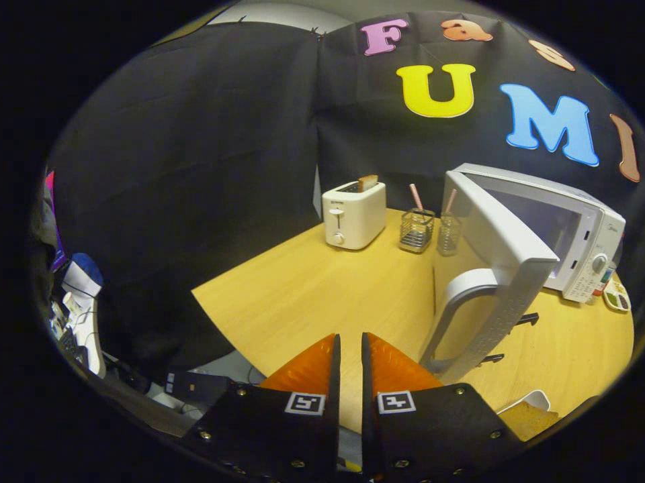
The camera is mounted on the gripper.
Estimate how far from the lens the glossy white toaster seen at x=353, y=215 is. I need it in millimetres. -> 493
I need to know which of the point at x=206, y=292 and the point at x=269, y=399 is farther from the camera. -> point at x=206, y=292
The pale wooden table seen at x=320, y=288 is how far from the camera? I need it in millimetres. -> 432
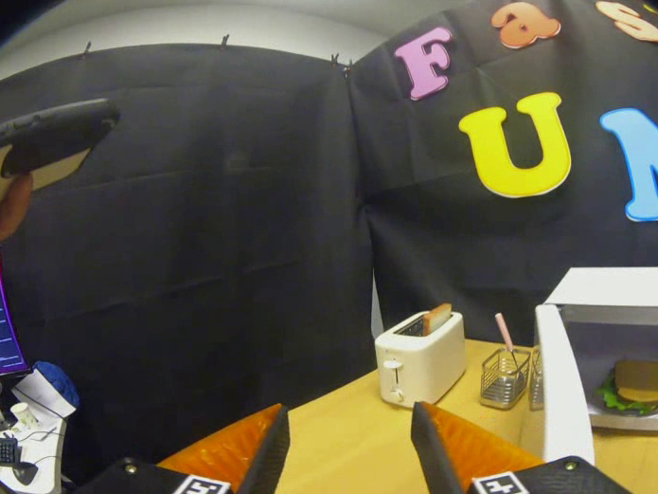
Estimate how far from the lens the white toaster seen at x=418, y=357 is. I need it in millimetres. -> 457
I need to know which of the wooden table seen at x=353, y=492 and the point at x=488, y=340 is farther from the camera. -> point at x=488, y=340
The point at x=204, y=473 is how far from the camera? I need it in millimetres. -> 67
